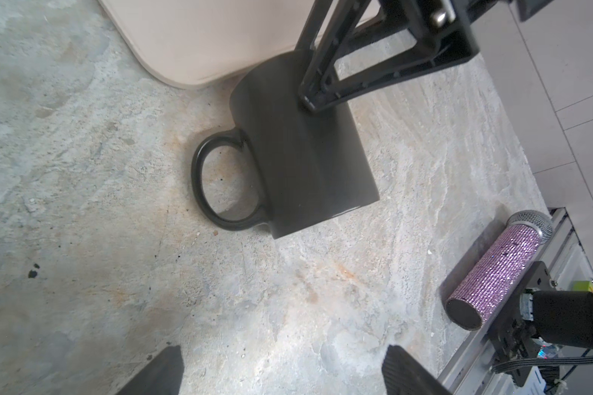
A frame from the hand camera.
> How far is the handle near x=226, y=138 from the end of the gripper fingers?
14.0 cm
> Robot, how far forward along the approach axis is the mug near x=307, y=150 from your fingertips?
9.5 cm
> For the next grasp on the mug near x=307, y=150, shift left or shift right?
right
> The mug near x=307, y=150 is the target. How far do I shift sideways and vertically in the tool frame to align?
right by 1.4 cm / up by 4.7 cm
